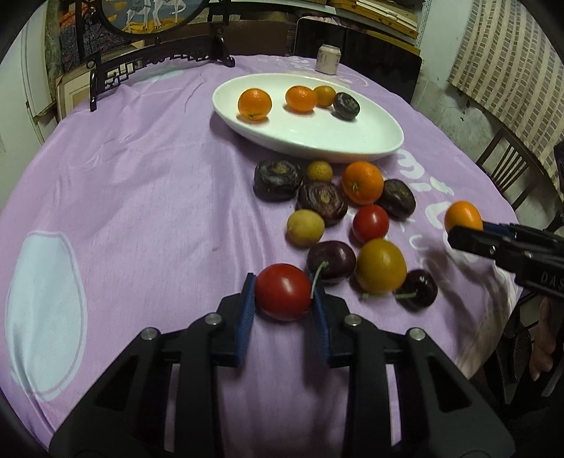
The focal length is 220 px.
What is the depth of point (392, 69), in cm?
107.3
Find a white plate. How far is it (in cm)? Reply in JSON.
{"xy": [316, 134], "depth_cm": 24.6}
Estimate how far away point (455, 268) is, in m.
0.156
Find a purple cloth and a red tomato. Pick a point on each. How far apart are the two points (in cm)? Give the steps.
Purple cloth: at (136, 220), depth ≈ 14.1 cm
Red tomato: at (282, 288), depth ≈ 10.2 cm
Offset across the image ≈ 11.9 cm
Depth offset = 14.1 - 10.2 = 3.9 cm
Distance = √(offset across the image² + depth offset²) = √(11.9² + 3.9²) = 12.5 cm
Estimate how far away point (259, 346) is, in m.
0.106
